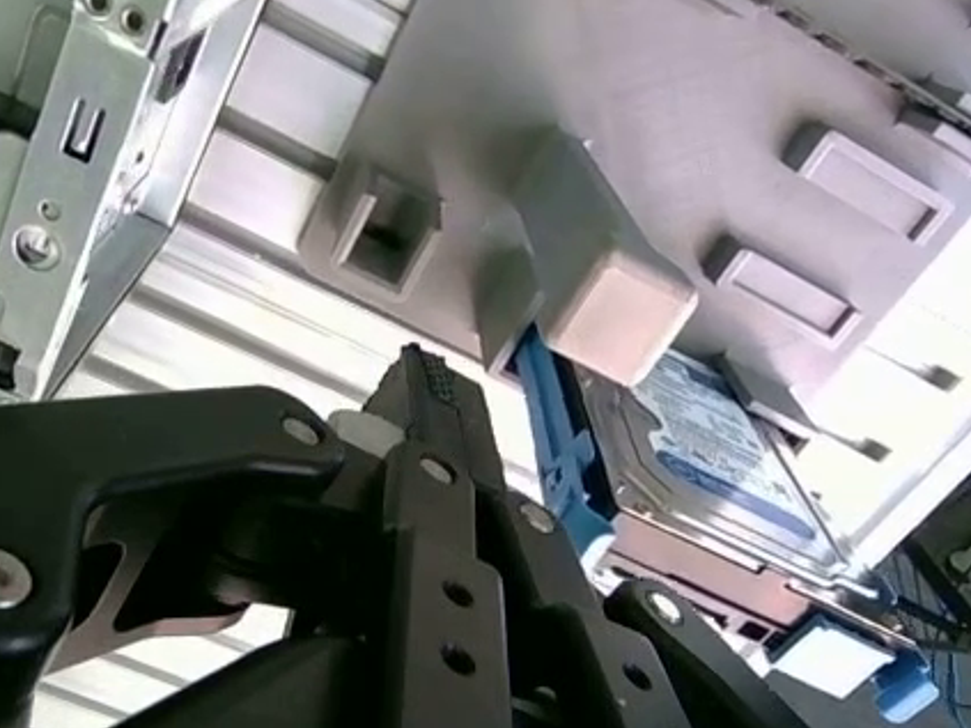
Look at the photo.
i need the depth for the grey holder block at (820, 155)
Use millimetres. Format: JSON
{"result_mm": 313}
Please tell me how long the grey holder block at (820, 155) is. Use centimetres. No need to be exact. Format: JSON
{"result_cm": 6}
